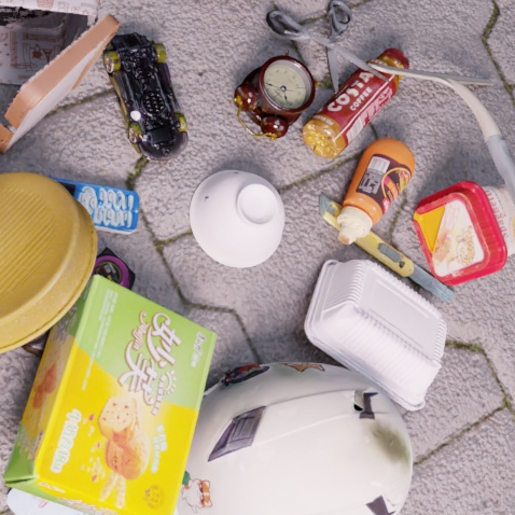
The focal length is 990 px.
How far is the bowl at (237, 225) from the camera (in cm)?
113.2
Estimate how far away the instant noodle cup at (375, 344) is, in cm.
114.1
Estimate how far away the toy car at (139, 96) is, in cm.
113.0
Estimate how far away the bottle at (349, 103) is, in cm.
123.5
